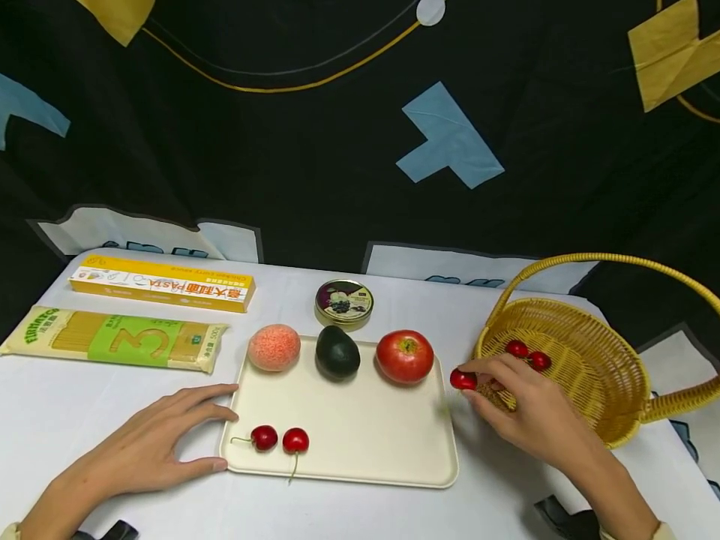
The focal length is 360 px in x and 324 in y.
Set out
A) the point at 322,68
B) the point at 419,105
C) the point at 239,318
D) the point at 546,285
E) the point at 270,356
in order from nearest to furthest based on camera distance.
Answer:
the point at 322,68
the point at 419,105
the point at 270,356
the point at 239,318
the point at 546,285

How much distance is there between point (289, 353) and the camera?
502mm

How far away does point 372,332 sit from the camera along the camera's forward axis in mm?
632

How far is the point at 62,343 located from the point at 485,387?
577 millimetres

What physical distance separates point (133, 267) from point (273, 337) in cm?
29.7

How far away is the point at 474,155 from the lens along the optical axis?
0.490 metres

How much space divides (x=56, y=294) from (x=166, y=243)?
189 millimetres

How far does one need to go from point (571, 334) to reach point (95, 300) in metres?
0.787

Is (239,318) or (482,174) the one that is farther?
(239,318)

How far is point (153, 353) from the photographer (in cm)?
49.4

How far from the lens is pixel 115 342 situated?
49.3cm

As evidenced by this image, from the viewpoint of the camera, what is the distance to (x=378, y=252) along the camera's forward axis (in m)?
0.662

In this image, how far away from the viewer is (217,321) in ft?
1.842

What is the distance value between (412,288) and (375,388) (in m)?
0.241

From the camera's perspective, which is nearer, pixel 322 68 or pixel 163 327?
pixel 322 68

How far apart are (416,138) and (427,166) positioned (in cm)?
4.7

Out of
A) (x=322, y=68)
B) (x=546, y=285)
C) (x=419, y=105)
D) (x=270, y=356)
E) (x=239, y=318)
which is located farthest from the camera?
(x=546, y=285)

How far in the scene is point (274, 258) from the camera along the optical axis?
2.240 feet

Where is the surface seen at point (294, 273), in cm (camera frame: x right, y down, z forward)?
(-12.7, 0.8, 70.2)

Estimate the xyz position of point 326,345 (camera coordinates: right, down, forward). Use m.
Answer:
(-0.048, 0.122, 0.524)

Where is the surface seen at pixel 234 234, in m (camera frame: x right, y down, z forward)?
(-0.228, -0.073, 0.649)

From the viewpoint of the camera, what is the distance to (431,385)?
0.550m

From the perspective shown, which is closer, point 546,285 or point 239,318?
point 239,318
